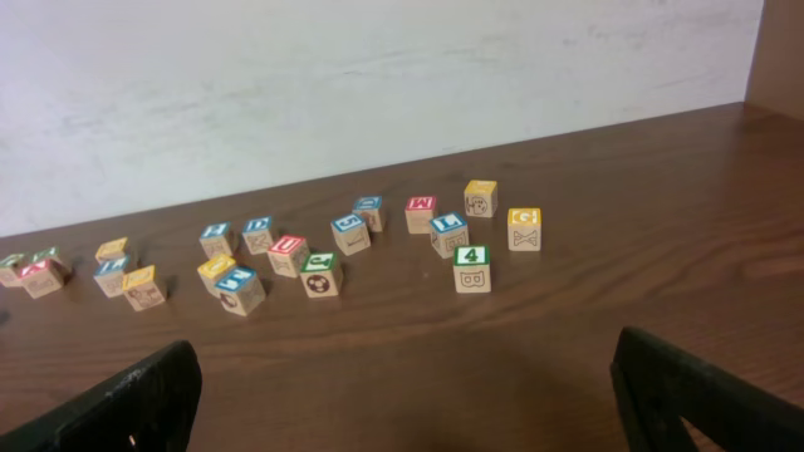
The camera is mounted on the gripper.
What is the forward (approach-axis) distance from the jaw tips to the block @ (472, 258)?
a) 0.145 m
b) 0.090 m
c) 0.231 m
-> c
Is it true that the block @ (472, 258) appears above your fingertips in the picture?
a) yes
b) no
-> a
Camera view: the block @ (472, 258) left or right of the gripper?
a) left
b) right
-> b
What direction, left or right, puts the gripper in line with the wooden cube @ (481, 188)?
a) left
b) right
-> b
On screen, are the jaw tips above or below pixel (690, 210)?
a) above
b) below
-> b
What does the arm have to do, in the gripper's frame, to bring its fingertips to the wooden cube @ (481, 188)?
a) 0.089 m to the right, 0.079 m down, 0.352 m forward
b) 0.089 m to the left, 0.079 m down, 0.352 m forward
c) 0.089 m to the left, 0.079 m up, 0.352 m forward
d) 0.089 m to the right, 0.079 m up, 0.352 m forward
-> a
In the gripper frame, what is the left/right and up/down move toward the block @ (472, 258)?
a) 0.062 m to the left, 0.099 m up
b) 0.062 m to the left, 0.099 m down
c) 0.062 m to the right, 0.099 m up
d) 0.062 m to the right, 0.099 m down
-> d
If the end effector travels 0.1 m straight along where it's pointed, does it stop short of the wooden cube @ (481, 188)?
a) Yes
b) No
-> a
